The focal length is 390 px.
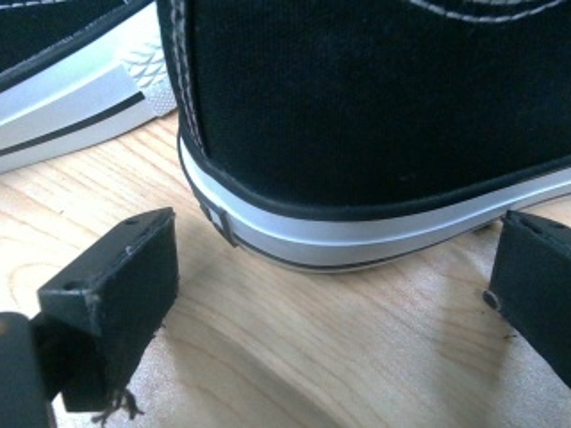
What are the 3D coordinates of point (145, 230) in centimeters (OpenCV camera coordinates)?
(-2.8, 0.3, 7.8)

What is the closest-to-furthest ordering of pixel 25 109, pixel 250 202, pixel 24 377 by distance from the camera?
pixel 24 377 < pixel 250 202 < pixel 25 109

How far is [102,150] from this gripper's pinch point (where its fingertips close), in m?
0.07

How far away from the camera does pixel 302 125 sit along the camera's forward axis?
0.06 metres

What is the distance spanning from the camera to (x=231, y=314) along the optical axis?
100 millimetres

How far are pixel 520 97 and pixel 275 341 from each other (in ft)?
0.24

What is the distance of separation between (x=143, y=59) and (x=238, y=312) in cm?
7.3

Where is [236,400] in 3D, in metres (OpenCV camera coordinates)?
(-0.011, 0.044, 0.091)

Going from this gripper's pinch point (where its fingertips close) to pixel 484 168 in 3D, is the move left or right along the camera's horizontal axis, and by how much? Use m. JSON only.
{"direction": "right", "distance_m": 0.028}

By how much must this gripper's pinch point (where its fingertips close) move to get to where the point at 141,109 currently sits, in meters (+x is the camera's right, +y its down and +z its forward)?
(-0.056, -0.038, 0.007)

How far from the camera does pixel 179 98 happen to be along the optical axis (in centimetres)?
7.0

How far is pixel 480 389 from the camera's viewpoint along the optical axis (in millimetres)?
90

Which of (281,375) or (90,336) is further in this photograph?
(281,375)

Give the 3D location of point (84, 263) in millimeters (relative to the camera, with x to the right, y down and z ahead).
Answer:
(-34, 8, 67)

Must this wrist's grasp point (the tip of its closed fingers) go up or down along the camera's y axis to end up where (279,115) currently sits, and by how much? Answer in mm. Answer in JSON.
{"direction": "up", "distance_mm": 22}

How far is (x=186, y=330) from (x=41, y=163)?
0.07 metres

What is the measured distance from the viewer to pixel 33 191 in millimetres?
117

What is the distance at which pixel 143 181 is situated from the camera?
0.12 meters

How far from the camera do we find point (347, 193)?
0.07 metres

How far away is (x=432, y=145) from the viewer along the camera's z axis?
0.07 m

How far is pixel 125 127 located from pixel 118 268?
7.1 centimetres

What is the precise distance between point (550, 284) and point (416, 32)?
5.2 centimetres

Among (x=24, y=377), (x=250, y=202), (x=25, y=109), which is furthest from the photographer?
(x=25, y=109)

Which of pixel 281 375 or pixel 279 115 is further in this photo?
pixel 281 375

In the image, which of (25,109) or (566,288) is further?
(25,109)

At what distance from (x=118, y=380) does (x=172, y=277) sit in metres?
0.03

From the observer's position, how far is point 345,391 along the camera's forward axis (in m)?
0.09
